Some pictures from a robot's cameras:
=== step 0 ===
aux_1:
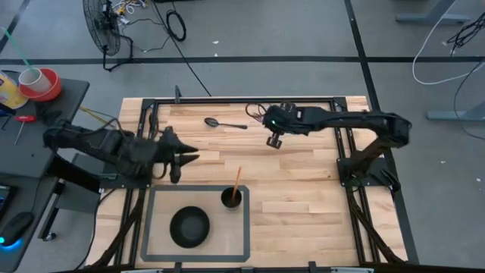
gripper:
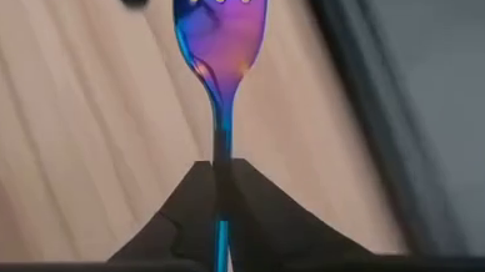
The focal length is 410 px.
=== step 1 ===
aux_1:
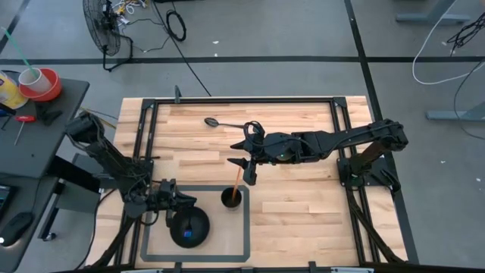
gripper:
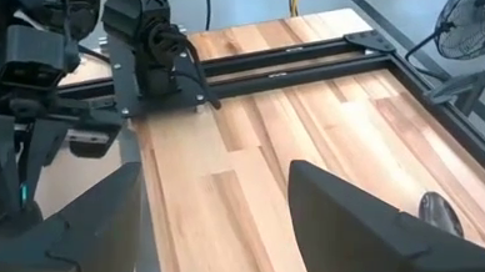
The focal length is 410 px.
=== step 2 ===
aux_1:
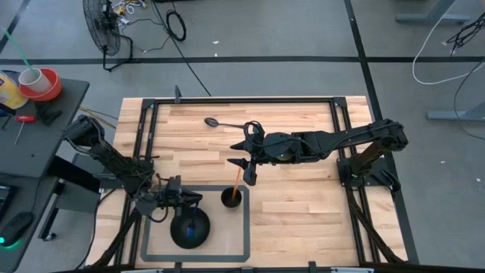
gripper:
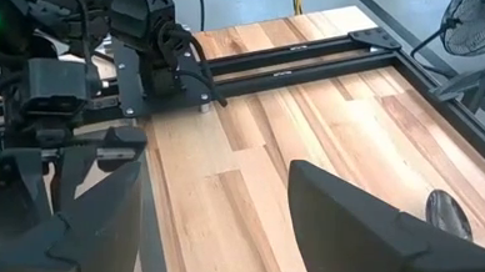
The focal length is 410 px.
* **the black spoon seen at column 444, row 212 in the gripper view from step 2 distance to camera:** 45.5 cm
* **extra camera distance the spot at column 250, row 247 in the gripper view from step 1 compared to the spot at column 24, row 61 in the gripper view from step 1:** 15.9 cm
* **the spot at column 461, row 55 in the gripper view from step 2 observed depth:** 192.4 cm
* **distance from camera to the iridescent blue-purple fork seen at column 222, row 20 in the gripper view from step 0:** 10.2 cm
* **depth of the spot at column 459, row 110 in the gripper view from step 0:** 40.4 cm
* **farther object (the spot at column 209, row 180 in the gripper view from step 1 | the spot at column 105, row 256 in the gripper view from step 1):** the spot at column 209, row 180 in the gripper view from step 1
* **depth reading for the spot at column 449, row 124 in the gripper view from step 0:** 39.5 cm
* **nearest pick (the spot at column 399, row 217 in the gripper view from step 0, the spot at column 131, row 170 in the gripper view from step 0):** the spot at column 131, row 170 in the gripper view from step 0
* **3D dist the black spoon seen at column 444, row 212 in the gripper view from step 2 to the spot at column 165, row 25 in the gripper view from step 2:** 37.1 cm
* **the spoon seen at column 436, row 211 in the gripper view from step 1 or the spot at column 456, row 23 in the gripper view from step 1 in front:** the spoon seen at column 436, row 211 in the gripper view from step 1
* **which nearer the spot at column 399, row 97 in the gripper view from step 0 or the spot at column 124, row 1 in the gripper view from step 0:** the spot at column 124, row 1 in the gripper view from step 0
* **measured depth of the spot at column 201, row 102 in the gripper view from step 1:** 56.5 cm
